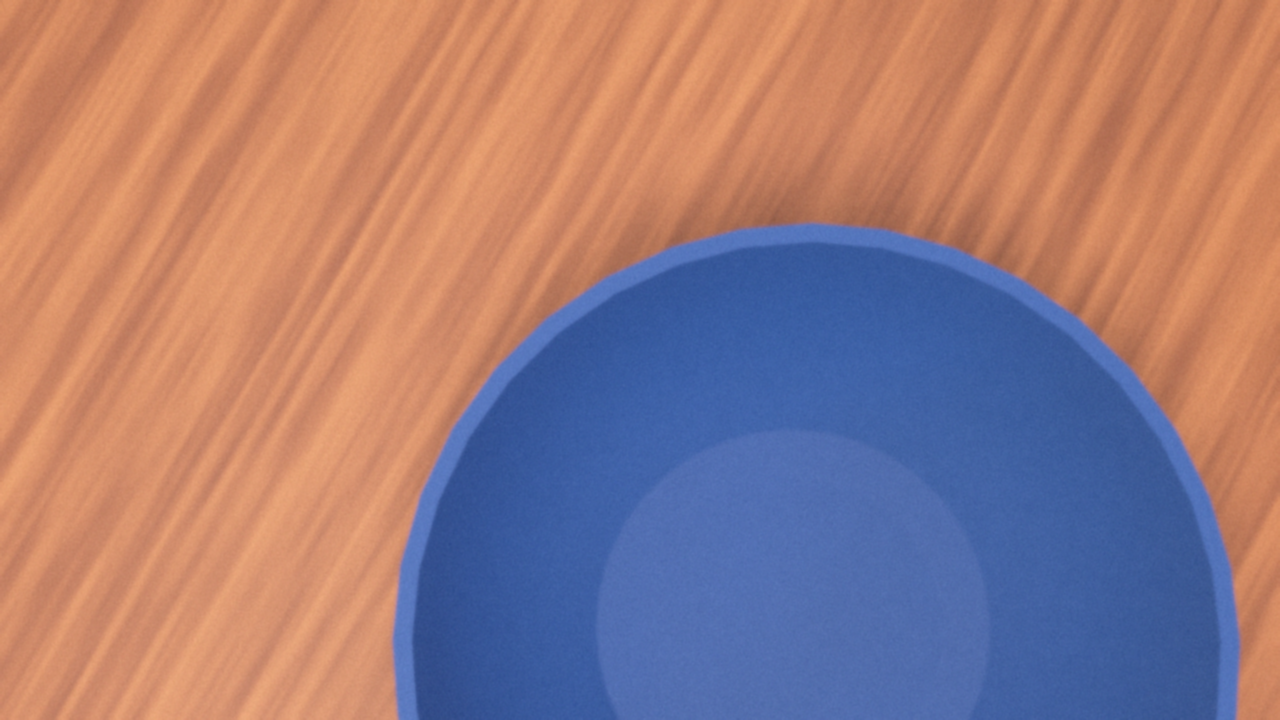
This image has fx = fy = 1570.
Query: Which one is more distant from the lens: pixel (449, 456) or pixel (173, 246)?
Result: pixel (173, 246)
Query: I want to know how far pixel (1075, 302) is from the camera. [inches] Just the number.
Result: 11.4
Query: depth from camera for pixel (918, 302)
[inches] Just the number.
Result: 10.2
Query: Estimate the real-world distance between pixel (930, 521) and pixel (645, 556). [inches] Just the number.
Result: 2.0
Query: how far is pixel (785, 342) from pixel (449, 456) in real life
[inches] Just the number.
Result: 2.5
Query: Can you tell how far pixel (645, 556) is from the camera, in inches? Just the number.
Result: 11.0
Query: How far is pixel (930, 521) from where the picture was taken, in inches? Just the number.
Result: 11.1
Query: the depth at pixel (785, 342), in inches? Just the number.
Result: 10.7
